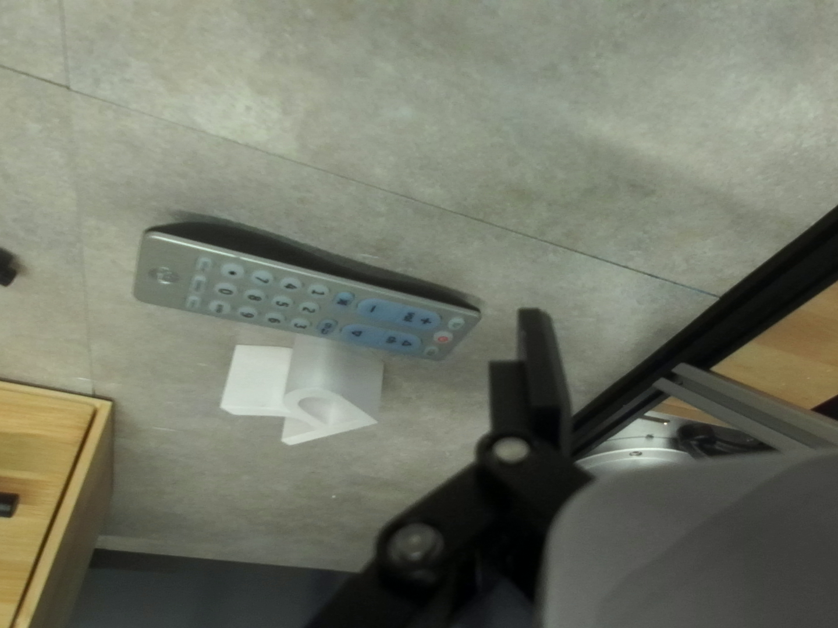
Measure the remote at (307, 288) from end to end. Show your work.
Real size ~ 14.9 cm
Endpoints: (139, 253), (475, 324)
Size in the image = sqrt((475 - 139)**2 + (324 - 253)**2) = 343 px
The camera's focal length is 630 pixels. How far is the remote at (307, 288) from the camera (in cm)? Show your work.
Distance = focal length * real size / size in the image = 630 * 14.9 / 343 = 27.4 cm
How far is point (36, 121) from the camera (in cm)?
23.4
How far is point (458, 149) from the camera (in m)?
0.248
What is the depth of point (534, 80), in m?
0.224
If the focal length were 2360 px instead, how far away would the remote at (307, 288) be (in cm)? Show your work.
Distance = focal length * real size / size in the image = 2360 * 14.9 / 343 = 102.5 cm
